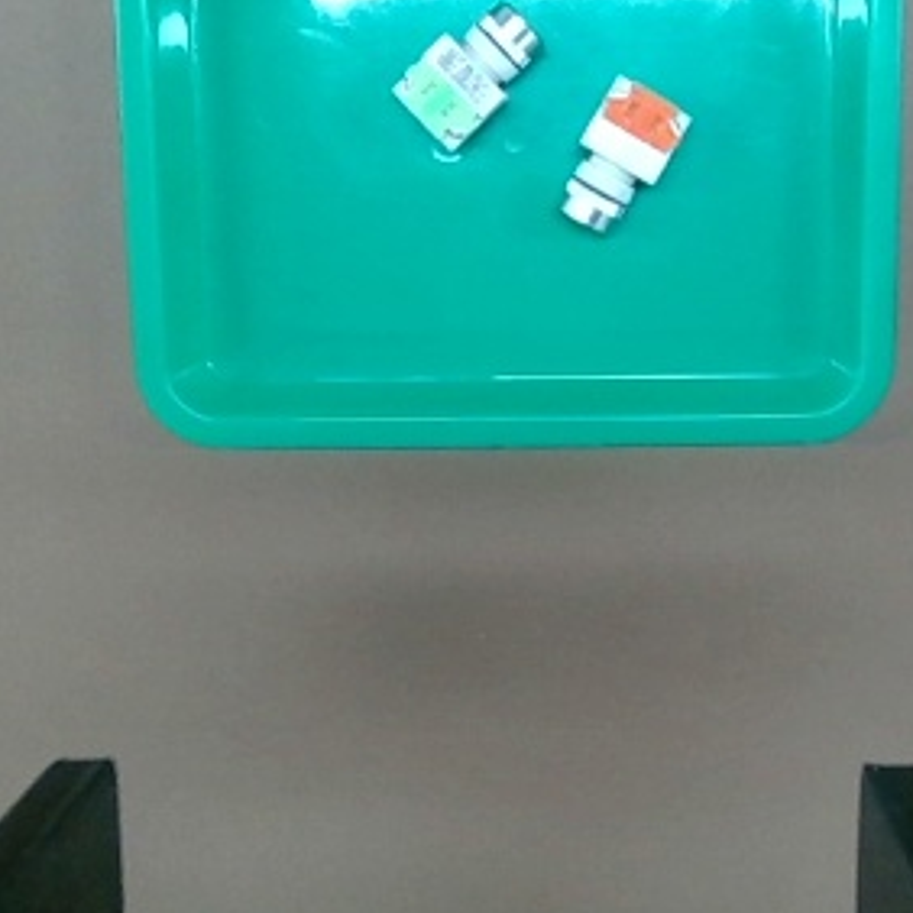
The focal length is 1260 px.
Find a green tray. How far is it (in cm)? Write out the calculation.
Position in the image: (344, 280)
Edges: (124, 134), (898, 134)
Span in pixels = 898 - 124 = 774 px
Actual span: about 33.0 cm
Depth = focal length * actual span / span in pixels = 1260 * 33.0 / 774 = 53.7 cm
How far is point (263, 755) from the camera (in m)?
0.601
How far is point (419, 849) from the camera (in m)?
0.609
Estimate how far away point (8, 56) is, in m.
0.556
